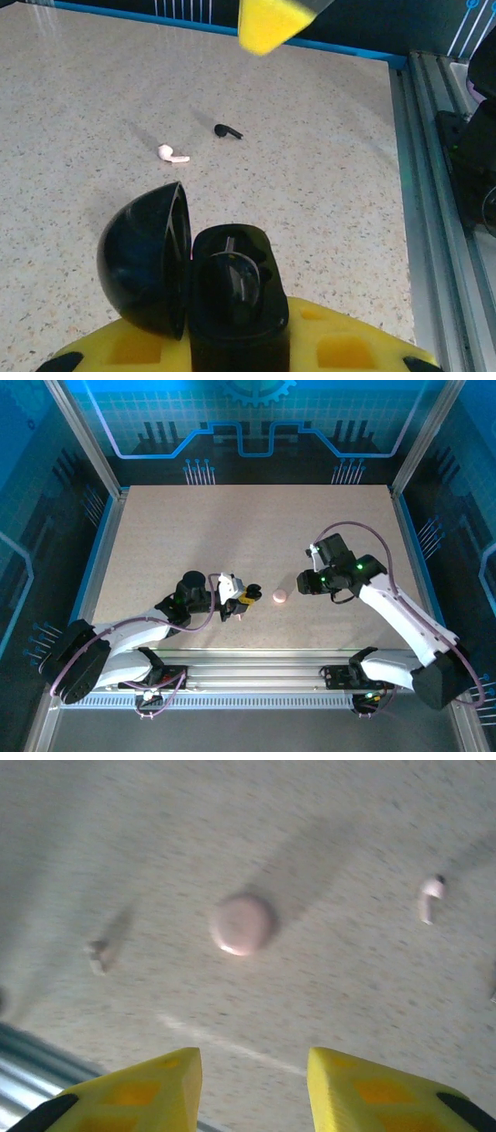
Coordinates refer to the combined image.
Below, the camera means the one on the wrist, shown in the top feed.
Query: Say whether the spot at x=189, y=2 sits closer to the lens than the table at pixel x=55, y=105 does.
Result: No.
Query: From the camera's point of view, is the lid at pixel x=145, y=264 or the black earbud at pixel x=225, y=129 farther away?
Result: Looks like the black earbud.
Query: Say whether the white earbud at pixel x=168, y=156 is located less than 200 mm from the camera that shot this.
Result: No.
